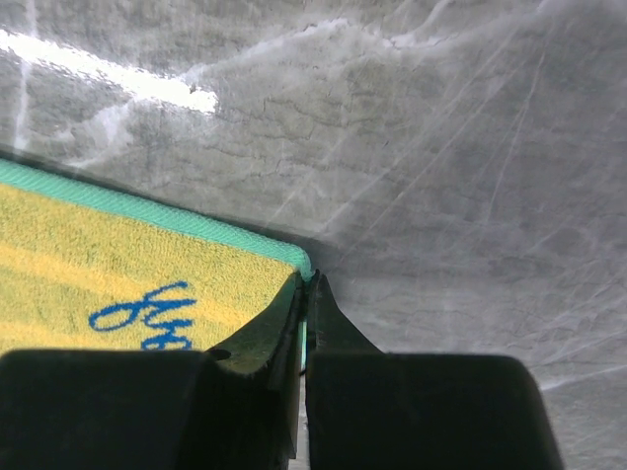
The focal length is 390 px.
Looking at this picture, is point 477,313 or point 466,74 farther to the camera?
point 477,313

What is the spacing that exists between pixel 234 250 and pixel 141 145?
4.9cm

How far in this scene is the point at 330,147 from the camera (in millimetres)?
124

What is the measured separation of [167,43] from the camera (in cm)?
10.9

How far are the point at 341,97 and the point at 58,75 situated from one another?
0.085 meters

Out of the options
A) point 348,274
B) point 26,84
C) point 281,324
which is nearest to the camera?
point 281,324

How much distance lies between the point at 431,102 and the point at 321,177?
0.136 feet

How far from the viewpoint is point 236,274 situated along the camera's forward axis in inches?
6.08

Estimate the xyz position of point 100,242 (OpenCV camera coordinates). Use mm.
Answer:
(-81, 3, 149)

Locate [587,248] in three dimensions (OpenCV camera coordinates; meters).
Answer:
(0.100, 0.005, 0.138)

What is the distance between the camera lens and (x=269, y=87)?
11.4cm

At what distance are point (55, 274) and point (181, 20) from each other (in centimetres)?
11.2

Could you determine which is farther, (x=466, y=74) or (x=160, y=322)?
(x=160, y=322)

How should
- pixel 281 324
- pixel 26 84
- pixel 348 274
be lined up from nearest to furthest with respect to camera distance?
pixel 281 324, pixel 26 84, pixel 348 274

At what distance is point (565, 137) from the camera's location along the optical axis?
11.5 centimetres

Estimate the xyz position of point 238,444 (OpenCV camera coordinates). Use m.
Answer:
(-0.010, 0.027, 0.050)

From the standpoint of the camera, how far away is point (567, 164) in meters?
0.120

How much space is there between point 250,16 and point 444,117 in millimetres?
62

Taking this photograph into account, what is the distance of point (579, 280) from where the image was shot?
14.8 cm

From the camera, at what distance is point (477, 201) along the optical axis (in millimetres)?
131

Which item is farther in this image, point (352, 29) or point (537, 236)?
point (537, 236)

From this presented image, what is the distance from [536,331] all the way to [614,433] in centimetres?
10.8

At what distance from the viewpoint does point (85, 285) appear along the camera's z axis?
0.519ft
